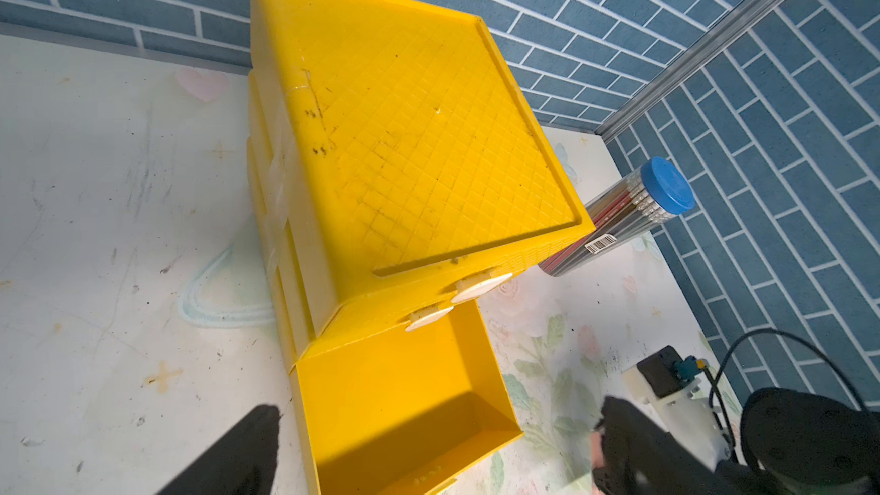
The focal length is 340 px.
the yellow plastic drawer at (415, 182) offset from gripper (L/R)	0.013 m to the left.
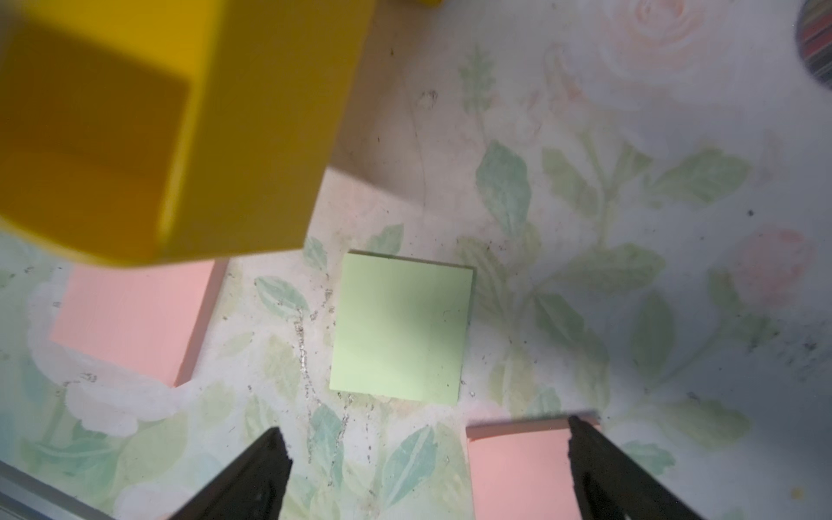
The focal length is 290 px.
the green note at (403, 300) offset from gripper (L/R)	0.011 m to the left.
